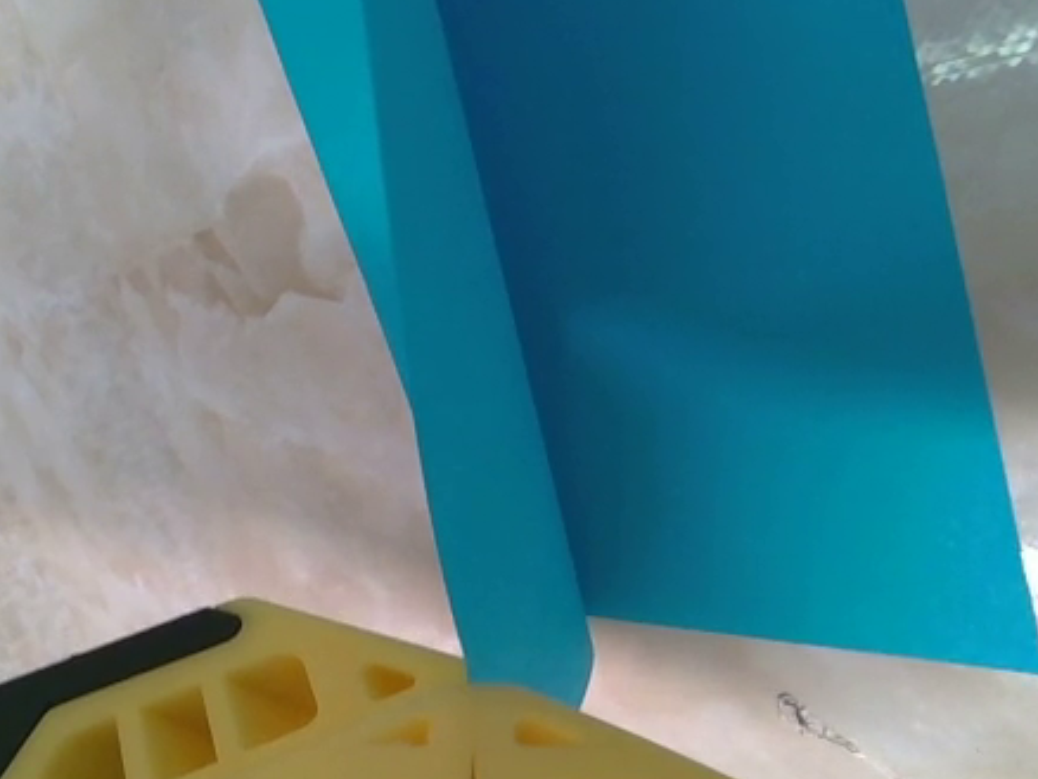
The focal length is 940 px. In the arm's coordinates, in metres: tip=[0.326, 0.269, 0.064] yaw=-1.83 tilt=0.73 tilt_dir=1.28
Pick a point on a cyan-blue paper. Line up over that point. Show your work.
Cyan-blue paper: pixel (596, 48)
Where the gripper would land: (728, 516)
Gap right in the image ≈ -0.024 m
Gap up in the image ≈ 0.061 m
Image right, in the arm's axes = (cos(yaw), sin(yaw)) = (cos(-1.83), sin(-1.83)) = (-0.256, -0.967)
Image up, in the arm's axes = (-sin(yaw), cos(yaw)) = (0.967, -0.256)
Move = gap right · image right + gap up · image up = -0.024 · (-0.256, -0.967) + 0.061 · (0.967, -0.256) = (0.065, 0.008) m
Goal = tip + move = (0.326, 0.269) + (0.065, 0.008) = (0.391, 0.277) m
Distance to move = √(0.065² + 0.008²) = 0.065 m
Lined up before the move (within 0.02 m)? 0.065 ≥ 0.02, so no
